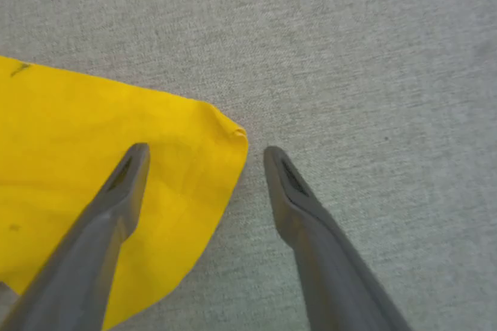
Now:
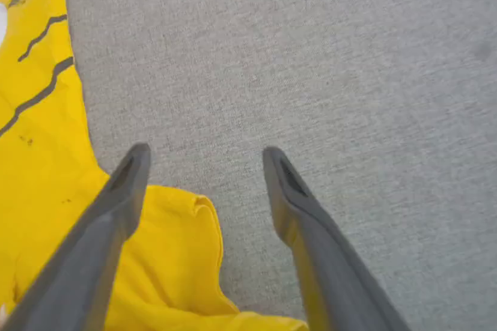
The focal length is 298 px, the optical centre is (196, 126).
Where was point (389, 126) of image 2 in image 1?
[454, 207]
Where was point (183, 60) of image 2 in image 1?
[185, 77]
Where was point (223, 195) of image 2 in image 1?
[237, 287]
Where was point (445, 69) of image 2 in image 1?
out of view
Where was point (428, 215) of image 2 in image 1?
[477, 321]
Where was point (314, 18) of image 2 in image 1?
[375, 35]
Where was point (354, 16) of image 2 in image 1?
[428, 39]
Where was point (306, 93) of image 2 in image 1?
[356, 150]
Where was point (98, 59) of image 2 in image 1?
[54, 58]
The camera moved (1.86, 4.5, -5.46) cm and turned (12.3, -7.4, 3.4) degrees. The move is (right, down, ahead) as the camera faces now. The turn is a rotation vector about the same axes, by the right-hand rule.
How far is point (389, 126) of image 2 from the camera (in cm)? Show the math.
In image 1: (454, 207)
Lens distortion: too large to triangulate
Depth by eye: about 14.1 cm
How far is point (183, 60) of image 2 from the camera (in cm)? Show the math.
In image 1: (185, 77)
Lens distortion: small
With the camera's turn undone = (185, 77) rotated by (-12.3, 7.4, -3.4) degrees = (223, 141)
Parallax in y = 141 - 60 = 81 px
Pixels from centre = 141 - 126 = 15 px
Depth = (focal length * move down - pixels from centre * move ahead) / parallax = (298 * 4.5 - 15 * (-5.46)) / 81 = (1341 - (-81.9)) / 81 = 1422.9 / 81 = 17.6 cm
